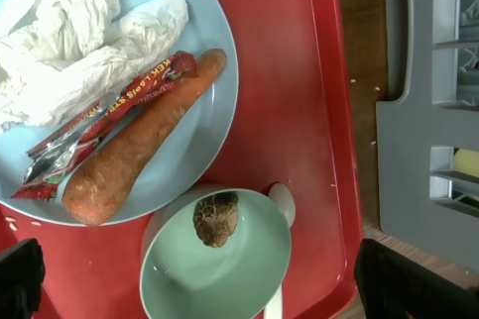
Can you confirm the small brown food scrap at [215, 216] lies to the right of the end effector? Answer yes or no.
Yes.
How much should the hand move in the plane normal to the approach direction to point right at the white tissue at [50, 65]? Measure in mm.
In the tool frame, pointing the fingers straight at the white tissue at [50, 65] calls for a shift of 75 mm left and 36 mm up.
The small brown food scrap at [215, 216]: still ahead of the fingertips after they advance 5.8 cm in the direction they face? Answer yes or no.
Yes.
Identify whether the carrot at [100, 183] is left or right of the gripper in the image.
Going by the photo, left.
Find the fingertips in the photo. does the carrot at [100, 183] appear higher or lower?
In the photo, the carrot at [100, 183] appears higher than the fingertips.
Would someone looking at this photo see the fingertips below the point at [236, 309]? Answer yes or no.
No.
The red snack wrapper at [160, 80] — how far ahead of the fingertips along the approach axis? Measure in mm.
The red snack wrapper at [160, 80] is 99 mm ahead.
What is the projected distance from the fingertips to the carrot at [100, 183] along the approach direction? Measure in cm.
8.7 cm forward.
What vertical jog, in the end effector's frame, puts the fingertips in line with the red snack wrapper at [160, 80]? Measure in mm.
In the tool frame, the vertical correction needed to align with the red snack wrapper at [160, 80] is 26 mm up.
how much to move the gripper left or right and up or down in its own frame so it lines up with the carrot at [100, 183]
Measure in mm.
The in-plane displacement from the gripper axis to the carrot at [100, 183] amounts to 59 mm left and 33 mm down.
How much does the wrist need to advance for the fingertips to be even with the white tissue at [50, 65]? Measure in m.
Estimated 0.089 m.
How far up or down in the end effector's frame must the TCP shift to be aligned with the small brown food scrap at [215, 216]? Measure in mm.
For the arm to point straight at the small brown food scrap at [215, 216], its up/down shift in the tool frame is 81 mm down.
